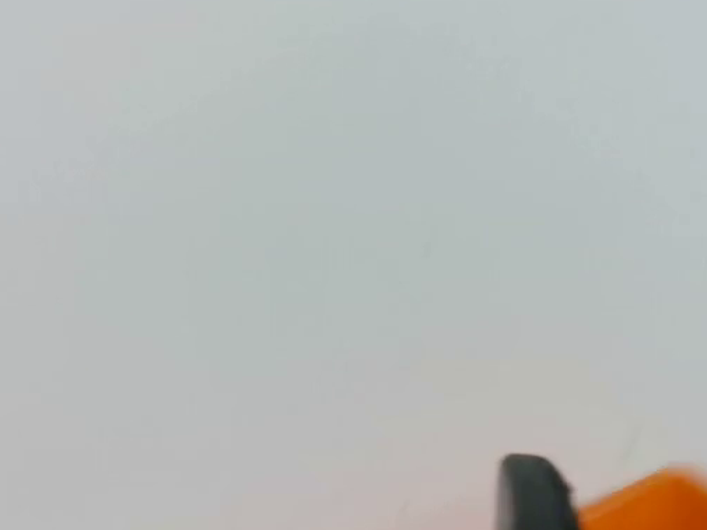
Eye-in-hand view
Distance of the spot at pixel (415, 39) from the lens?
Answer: Approximately 32.2 centimeters.
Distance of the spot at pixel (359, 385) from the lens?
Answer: Approximately 34.3 centimeters.
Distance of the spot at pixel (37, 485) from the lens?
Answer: Approximately 29.2 centimeters.
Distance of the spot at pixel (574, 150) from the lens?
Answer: Approximately 36.8 centimeters.
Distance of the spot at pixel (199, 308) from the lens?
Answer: Approximately 30.5 centimeters.
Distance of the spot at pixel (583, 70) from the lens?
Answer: Approximately 36.2 centimeters.
